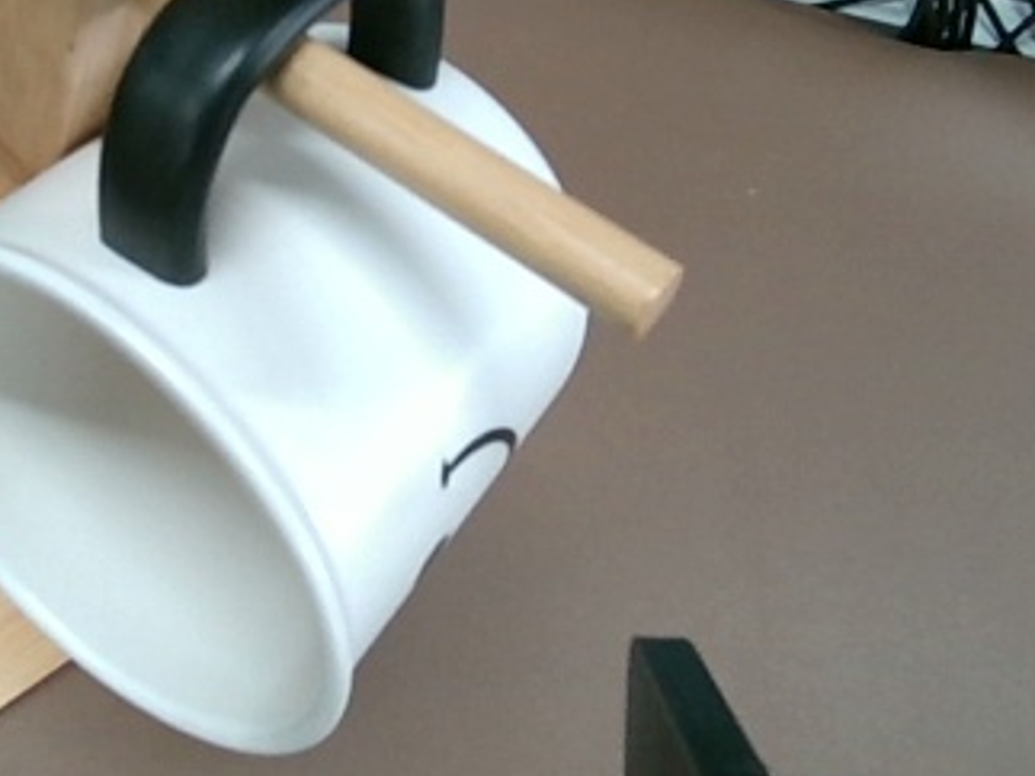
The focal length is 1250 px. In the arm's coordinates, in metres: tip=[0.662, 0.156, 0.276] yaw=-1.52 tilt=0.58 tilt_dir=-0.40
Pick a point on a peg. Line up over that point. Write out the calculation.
Peg: at (459, 174)
Going straight down, the gripper lands at: (193, 728)
Gap right in the image ≈ 0.013 m
Gap up in the image ≈ 0.055 m
Image right, in the arm's axes = (cos(yaw), sin(yaw)) = (cos(-1.52), sin(-1.52)) = (0.051, -0.999)
Image up, in the arm's axes = (-sin(yaw), cos(yaw)) = (0.999, 0.051)
Move = gap right × image right + gap up × image up = 0.013 × (0.051, -0.999) + 0.055 × (0.999, 0.051) = (0.056, -0.010) m
Target = tip + move = (0.662, 0.156) + (0.056, -0.010) = (0.718, 0.146) m
Distance to move = √(0.056² + (-0.010)²) = 0.057 m
Lined up before moving (within 0.02 m)? 0.057 ≥ 0.02, so no
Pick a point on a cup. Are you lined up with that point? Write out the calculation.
Cup: at (235, 415)
Going straight down, the gripper lands at: (193, 728)
Gap right in the image ≈ -0.007 m (as if seen from straight overhead; perspective puts the point's pixel right of the landing spot)
Gap up in the image ≈ 0.033 m
Image right, in the arm's axes = (cos(yaw), sin(yaw)) = (cos(-1.52), sin(-1.52)) = (0.051, -0.999)
Image up, in the arm's axes = (-sin(yaw), cos(yaw)) = (0.999, 0.051)
Move = gap right × image right + gap up × image up = -0.007 × (0.051, -0.999) + 0.033 × (0.999, 0.051) = (0.033, 0.009) m
Target = tip + move = (0.662, 0.156) + (0.033, 0.009) = (0.695, 0.165) m
Distance to move = √(0.033² + 0.009²) = 0.034 m
Lined up (within 0.02 m)? 0.034 ≥ 0.02, so no
